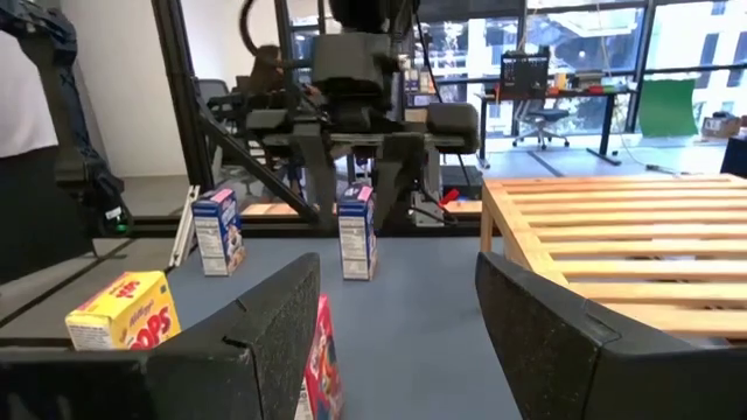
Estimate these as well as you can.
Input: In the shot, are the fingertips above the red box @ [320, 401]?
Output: Yes.
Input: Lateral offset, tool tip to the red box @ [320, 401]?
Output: Left by 4.8 centimeters.
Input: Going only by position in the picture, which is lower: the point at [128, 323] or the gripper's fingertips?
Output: The point at [128, 323].
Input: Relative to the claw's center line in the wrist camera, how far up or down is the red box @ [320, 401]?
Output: Down by 18.2 centimeters.
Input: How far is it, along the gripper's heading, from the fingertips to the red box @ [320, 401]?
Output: Approximately 11.6 centimeters.
